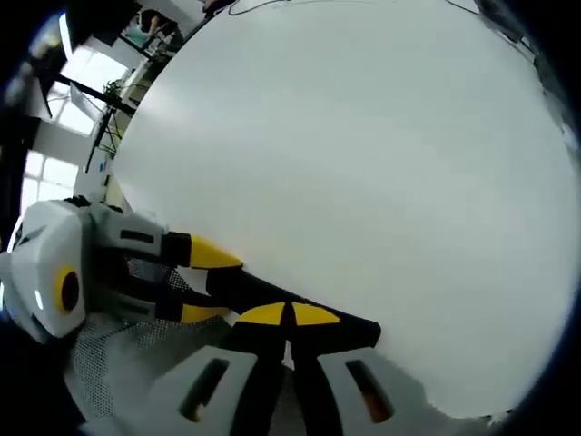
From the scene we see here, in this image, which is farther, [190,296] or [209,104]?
[209,104]

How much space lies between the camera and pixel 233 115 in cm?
21.0

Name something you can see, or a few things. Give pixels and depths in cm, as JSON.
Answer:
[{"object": "remote", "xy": [290, 304], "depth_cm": 11.7}]

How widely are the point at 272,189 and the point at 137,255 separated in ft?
0.428

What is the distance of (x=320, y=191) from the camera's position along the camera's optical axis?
15.4cm

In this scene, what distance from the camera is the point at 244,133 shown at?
196 millimetres

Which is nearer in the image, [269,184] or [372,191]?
[372,191]

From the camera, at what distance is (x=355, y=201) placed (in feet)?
0.467

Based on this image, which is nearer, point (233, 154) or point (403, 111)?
point (403, 111)

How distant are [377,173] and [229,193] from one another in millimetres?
142

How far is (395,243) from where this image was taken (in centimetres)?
12.6

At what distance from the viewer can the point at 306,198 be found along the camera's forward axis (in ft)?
0.518

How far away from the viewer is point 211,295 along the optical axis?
167 millimetres

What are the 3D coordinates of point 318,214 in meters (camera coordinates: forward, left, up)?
(0.152, -0.023, 0.003)

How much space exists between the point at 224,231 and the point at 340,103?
17.3 centimetres

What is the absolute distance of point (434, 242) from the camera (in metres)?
0.113

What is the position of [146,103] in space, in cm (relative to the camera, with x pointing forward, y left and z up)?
(41.7, 47.6, 38.6)

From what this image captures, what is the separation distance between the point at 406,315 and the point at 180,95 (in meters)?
0.500
